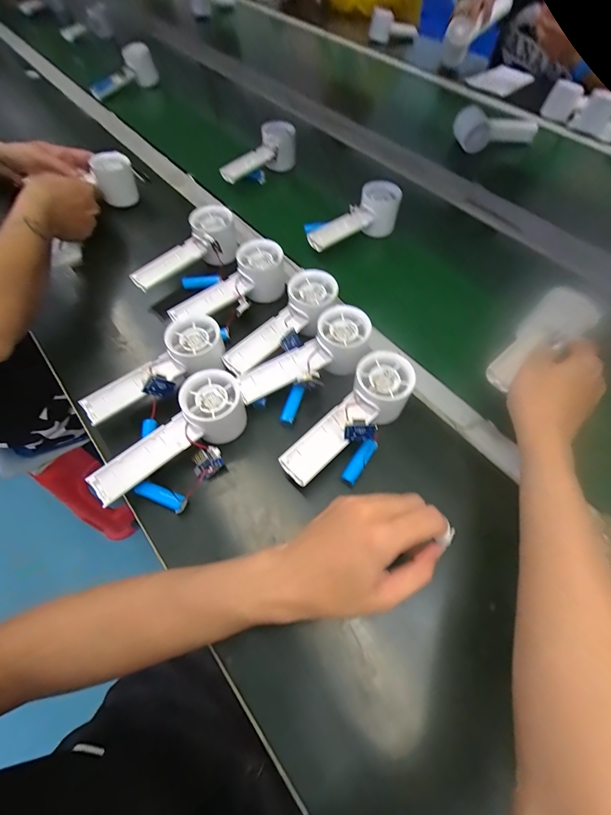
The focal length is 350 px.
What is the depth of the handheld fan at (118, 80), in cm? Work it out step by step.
Edges: (90, 90), (158, 72)
Real size ≈ 17.9 cm
Size in pixels = √((158 - 90)² + (90 - 72)²) = 70 px
Depth = focal length · real size / size in pixels = 350 · 17.9 / 70 = 89.5 cm
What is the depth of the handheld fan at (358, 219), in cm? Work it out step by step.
Edges: (318, 252), (397, 185)
Real size ≈ 15.6 cm
Size in pixels = √((397 - 318)² + (252 - 185)²) = 104 px
Depth = focal length · real size / size in pixels = 350 · 15.6 / 104 = 52.5 cm
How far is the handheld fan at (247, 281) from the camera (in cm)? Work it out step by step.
Edges: (167, 311), (285, 286)
Real size ≈ 15.4 cm
Size in pixels = √((285 - 167)² + (311 - 286)²) = 121 px
Depth = focal length · real size / size in pixels = 350 · 15.4 / 121 = 44.5 cm
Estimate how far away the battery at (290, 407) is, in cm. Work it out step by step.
Edges: (300, 383), (284, 424)
Real size ≈ 4.7 cm
Size in pixels = √((300 - 284)² + (424 - 383)²) = 44 px
Depth = focal length · real size / size in pixels = 350 · 4.7 / 44 = 37.4 cm
